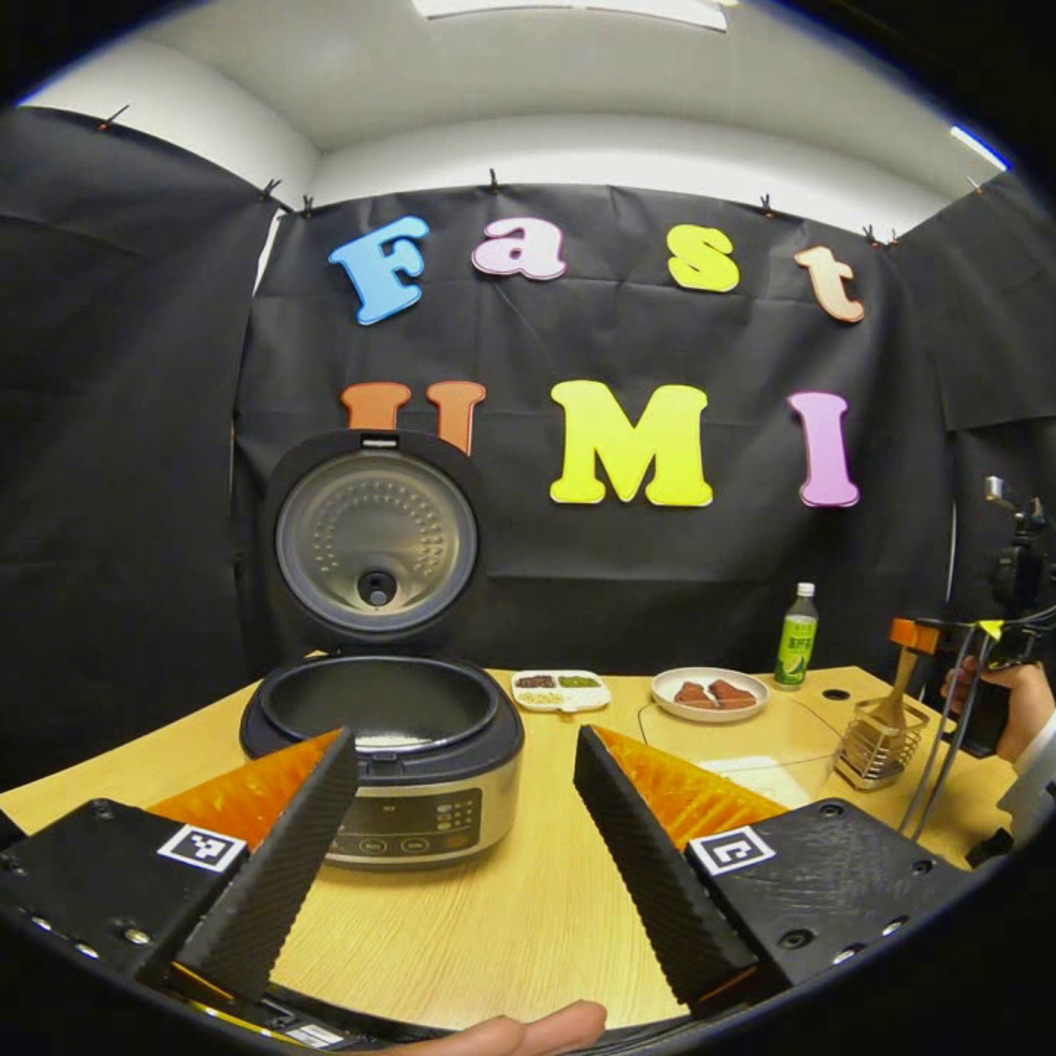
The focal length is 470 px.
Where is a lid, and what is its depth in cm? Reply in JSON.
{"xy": [387, 478], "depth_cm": 40.8}
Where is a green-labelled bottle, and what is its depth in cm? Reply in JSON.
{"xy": [798, 625], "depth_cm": 65.1}
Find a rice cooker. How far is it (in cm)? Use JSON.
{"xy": [452, 767], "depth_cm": 27.0}
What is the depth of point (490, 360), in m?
0.956
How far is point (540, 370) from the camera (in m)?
0.940
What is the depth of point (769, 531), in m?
0.819
